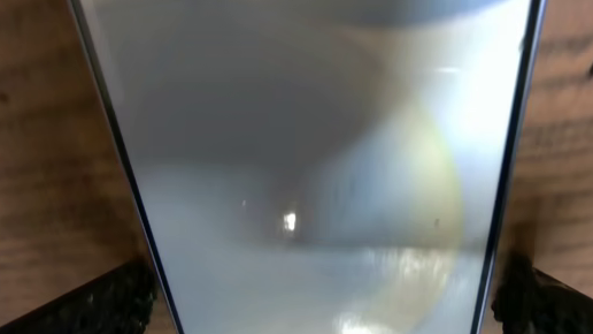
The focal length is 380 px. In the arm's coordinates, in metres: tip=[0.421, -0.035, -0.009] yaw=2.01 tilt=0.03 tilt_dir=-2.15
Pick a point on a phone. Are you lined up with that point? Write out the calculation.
Phone: at (313, 67)
Spot straight below the gripper: (329, 282)
Offset right in the picture ≈ -0.002 m
Offset up in the picture ≈ 0.057 m
Picture right, in the arm's axes = (cos(yaw), sin(yaw)) = (cos(2.01), sin(2.01)) = (-0.425, 0.905)
Picture up, in the arm's axes = (-sin(yaw), cos(yaw)) = (-0.905, -0.425)
Move = offset right · picture right + offset up · picture up = -0.002 · (-0.425, 0.905) + 0.057 · (-0.905, -0.425) = (-0.051, -0.026) m
Goal = tip + move = (0.421, -0.035) + (-0.051, -0.026) = (0.370, -0.061) m
Length of the move = √((-0.051)² + (-0.026)²) = 0.057 m
Lined up (within 0.02 m)? 0.057 ≥ 0.02, so no
